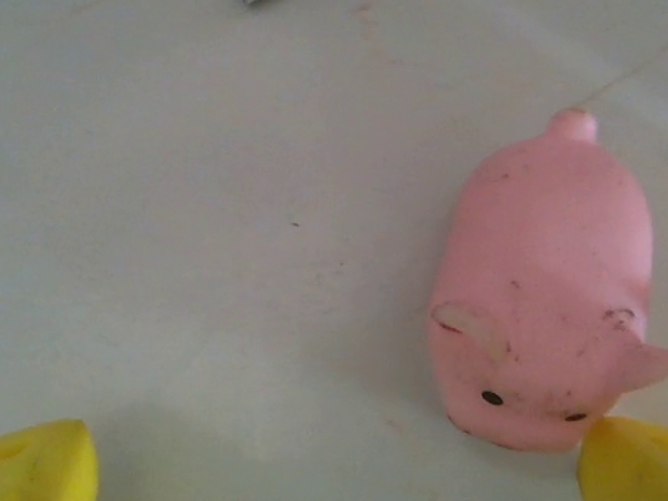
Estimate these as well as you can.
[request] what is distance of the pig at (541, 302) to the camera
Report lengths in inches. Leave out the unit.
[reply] 3.1
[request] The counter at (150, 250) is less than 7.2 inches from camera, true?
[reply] yes
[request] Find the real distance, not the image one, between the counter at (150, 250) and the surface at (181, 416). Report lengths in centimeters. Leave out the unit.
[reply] 3.1
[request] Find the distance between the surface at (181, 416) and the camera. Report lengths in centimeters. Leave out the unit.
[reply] 10.4
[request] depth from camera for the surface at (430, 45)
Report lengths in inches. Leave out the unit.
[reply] 4.4
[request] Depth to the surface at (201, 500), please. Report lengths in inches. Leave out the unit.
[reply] 4.0
